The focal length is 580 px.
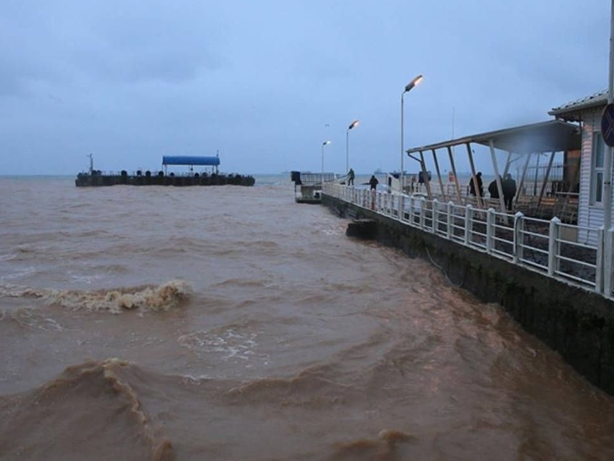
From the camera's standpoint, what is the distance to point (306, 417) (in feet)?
20.9

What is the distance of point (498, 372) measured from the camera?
768 centimetres

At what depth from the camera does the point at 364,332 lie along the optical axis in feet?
31.2

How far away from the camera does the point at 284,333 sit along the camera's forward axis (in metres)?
9.54

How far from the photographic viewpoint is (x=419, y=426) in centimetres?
612

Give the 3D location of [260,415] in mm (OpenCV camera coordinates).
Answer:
(-514, 2055, 6389)

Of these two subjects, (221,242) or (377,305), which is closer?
(377,305)

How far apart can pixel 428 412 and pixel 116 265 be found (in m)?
11.3

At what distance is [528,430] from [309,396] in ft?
8.15

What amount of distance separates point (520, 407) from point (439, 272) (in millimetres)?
7383

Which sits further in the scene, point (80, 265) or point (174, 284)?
point (80, 265)

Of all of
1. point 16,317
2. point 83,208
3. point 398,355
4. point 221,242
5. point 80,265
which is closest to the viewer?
point 398,355

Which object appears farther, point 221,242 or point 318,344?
point 221,242

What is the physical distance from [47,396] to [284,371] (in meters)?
2.91

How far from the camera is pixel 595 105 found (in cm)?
1105

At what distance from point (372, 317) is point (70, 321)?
5.36 metres

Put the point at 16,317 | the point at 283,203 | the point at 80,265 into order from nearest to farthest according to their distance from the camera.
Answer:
1. the point at 16,317
2. the point at 80,265
3. the point at 283,203

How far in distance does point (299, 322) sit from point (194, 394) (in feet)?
11.5

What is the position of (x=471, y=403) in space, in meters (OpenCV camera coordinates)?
(1.92, 2.02, 6.72)

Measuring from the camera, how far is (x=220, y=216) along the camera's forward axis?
3290cm

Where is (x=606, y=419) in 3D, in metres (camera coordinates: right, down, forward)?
(3.22, 2.03, 6.18)

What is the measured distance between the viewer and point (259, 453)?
555 cm

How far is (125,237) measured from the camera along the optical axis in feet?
71.8
